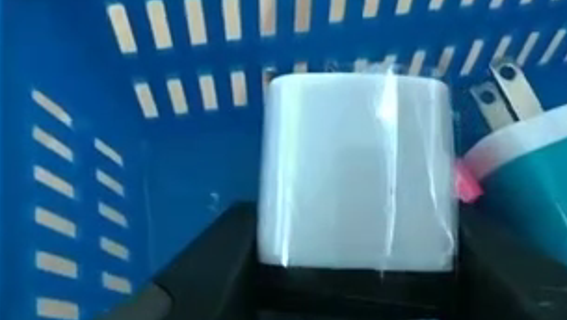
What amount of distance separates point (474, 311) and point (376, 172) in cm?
2.3

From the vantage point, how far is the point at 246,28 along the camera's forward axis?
121 mm

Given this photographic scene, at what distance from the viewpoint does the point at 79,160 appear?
116mm

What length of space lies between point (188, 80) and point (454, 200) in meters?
0.069

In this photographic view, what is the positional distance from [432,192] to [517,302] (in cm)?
1.8

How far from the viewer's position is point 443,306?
0.086m

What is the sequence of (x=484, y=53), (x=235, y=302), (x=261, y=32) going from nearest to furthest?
(x=235, y=302)
(x=261, y=32)
(x=484, y=53)

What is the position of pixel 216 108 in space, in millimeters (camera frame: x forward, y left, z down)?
(144, 16, -12)

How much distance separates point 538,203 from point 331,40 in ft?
0.174

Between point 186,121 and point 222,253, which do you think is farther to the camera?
point 186,121

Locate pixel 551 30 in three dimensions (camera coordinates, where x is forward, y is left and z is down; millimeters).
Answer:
(141, -64, -31)

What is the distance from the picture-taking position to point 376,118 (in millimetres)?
84

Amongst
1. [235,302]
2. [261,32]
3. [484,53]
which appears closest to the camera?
[235,302]

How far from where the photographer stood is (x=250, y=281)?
8.5 centimetres

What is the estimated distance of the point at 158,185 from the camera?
14.6 centimetres

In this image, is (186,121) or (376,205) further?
(186,121)

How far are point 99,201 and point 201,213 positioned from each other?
0.029 meters

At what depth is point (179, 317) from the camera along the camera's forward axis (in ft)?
0.217

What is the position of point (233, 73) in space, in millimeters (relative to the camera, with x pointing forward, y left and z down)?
(135, 11, -20)

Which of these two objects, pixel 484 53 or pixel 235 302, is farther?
pixel 484 53

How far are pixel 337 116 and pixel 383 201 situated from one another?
1.4 cm

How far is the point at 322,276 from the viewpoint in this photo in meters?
0.083

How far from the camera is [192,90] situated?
0.445 feet
